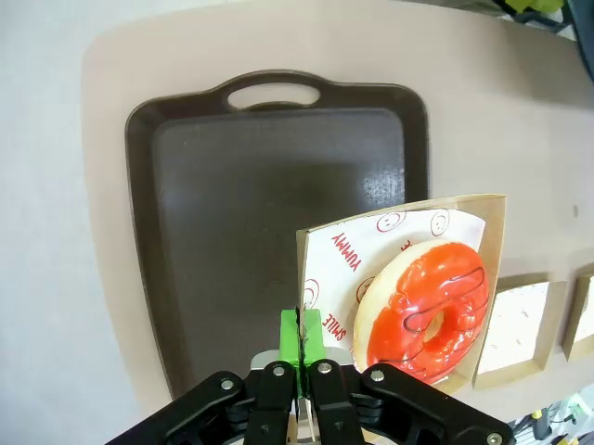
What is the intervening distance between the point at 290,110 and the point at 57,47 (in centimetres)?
29.7

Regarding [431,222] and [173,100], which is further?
[173,100]

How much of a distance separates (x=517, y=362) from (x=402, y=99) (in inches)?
15.52

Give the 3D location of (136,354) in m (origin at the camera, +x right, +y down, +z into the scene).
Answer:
(-0.196, 0.156, 0.360)

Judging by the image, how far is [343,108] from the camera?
0.31m

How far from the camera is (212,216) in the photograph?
327mm

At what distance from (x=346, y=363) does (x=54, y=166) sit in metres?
0.38

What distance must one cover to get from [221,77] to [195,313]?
24.9cm

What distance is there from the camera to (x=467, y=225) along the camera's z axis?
0.17 metres

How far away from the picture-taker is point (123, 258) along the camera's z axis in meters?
0.34

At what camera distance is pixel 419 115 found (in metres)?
0.29

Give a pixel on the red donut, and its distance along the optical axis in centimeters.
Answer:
(429, 311), 15.5 centimeters

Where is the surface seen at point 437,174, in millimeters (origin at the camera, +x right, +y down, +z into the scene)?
(147, -55, 327)

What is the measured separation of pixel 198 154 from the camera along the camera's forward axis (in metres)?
0.32

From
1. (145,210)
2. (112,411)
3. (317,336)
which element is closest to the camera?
(317,336)

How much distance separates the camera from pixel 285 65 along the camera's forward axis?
0.991ft

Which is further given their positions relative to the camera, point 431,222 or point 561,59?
point 561,59

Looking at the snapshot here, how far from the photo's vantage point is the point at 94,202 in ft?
1.06
